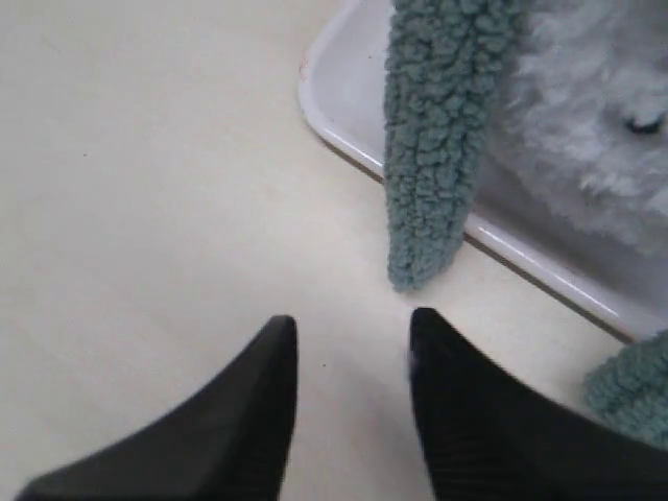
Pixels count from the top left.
* **the point at (477, 90) depth from viewpoint (cm):** 13
* **deeper object, the point at (137, 289) vs the point at (550, 22):** point at (137, 289)
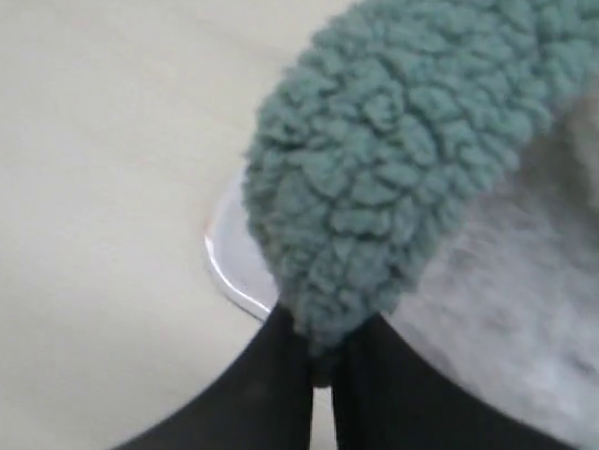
* **the point at (14, 445) depth from viewpoint (cm):** 21
* **deeper object, the point at (35, 405) vs the point at (379, 315):** point at (35, 405)
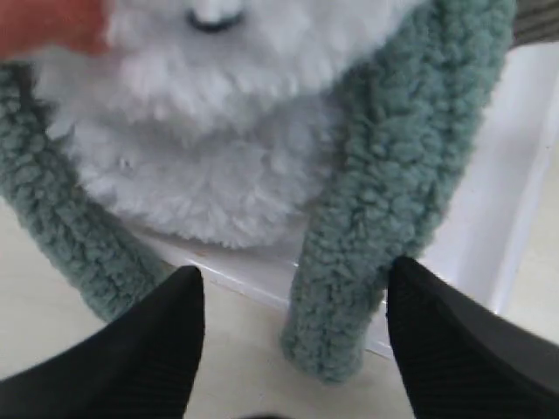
* **the point at (151, 367) depth from viewpoint (cm):** 8
* **deeper object, the point at (553, 292) vs the point at (27, 140):** point at (553, 292)
